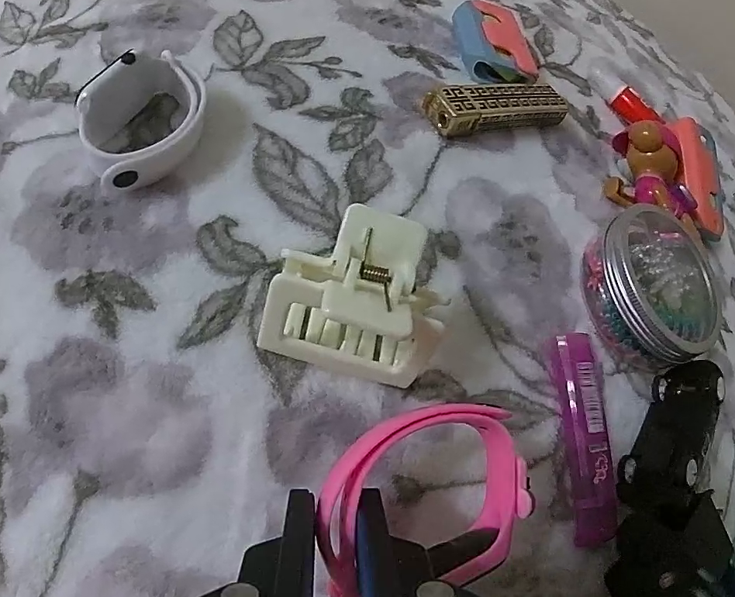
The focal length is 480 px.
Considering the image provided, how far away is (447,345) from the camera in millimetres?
167

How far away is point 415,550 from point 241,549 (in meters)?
0.062

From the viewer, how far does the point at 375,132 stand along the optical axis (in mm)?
200

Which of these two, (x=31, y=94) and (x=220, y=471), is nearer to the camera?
(x=220, y=471)

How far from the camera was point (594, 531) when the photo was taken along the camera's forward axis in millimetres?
144

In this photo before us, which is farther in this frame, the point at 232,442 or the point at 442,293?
the point at 442,293

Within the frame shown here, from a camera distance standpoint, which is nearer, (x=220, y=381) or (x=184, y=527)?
(x=184, y=527)

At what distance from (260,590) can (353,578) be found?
3.9cm

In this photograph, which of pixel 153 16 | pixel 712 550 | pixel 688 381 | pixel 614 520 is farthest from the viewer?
pixel 153 16

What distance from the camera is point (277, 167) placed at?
0.593ft

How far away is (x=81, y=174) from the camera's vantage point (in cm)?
16.1

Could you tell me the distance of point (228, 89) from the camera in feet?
0.635

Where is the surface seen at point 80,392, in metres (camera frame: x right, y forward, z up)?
(-0.091, 0.130, -0.027)

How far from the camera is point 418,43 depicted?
9.42 inches

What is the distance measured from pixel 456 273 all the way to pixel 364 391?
0.196 ft

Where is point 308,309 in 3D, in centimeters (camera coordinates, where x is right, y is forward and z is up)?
(-1.7, 14.0, -0.3)

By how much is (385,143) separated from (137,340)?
0.420 ft

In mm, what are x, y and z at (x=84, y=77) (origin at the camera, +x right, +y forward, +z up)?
(-129, 182, 112)

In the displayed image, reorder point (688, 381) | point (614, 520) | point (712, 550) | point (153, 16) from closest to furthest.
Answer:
point (712, 550)
point (614, 520)
point (688, 381)
point (153, 16)

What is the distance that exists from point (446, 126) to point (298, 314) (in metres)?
0.119

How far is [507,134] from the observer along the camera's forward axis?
22.3cm

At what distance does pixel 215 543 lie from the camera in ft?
0.401

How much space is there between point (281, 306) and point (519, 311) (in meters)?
0.096
